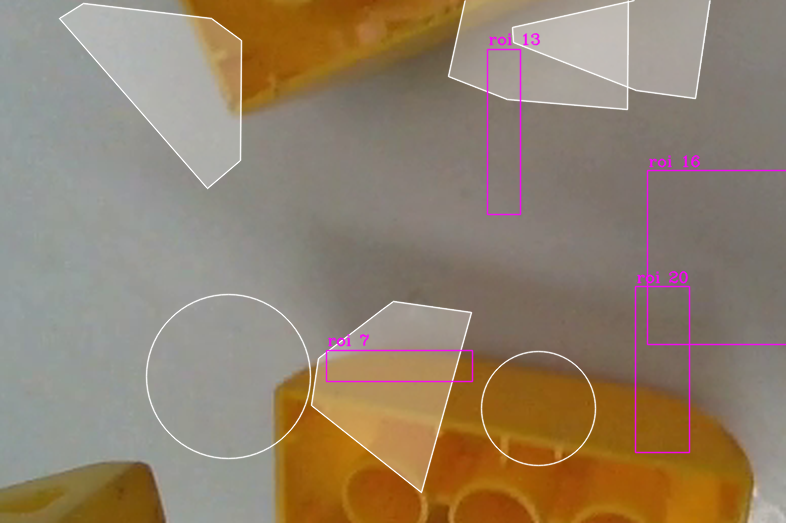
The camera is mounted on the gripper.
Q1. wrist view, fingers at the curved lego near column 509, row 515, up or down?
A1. down

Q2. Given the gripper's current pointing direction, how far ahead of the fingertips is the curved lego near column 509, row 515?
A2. 1.0 centimetres

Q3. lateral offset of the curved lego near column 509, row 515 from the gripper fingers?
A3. left 0.2 centimetres

